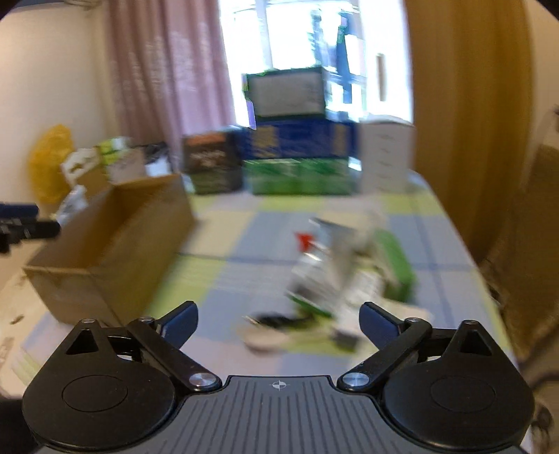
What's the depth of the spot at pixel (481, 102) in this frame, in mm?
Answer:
534
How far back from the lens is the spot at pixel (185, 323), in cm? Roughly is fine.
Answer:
11
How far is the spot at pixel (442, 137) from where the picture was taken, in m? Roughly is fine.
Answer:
0.64
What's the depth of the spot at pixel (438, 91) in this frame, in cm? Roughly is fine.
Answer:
56
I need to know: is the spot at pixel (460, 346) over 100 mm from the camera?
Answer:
No.
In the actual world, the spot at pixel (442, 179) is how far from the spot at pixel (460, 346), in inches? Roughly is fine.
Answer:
33
